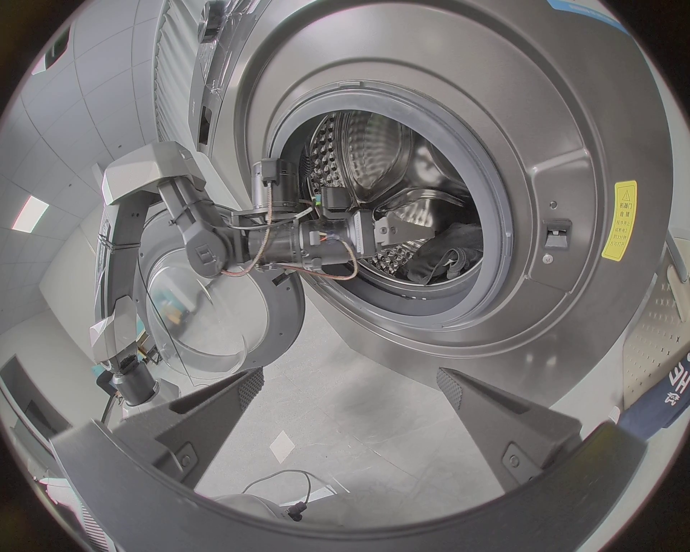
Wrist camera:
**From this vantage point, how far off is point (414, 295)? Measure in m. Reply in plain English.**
Its depth is about 0.321 m.

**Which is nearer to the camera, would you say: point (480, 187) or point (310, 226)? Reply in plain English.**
That's point (480, 187).

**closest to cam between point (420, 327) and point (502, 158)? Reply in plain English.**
Going with point (502, 158).

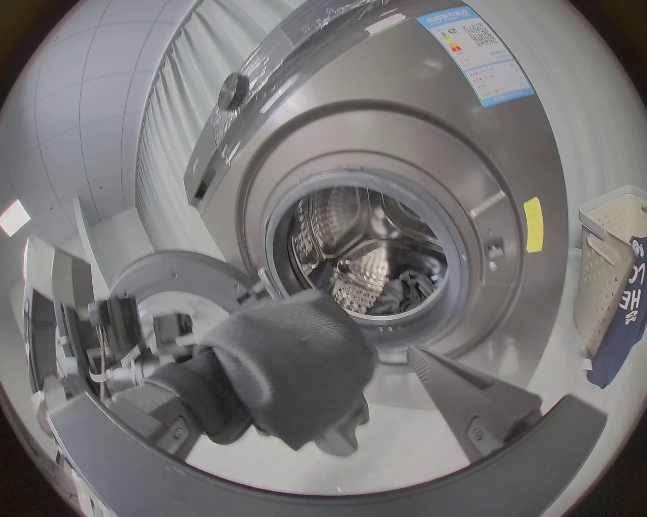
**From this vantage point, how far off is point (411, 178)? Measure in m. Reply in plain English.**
Its depth is about 0.156 m.

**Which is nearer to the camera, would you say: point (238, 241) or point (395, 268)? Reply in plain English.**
That's point (238, 241).

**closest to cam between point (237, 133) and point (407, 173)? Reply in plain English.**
Going with point (407, 173).

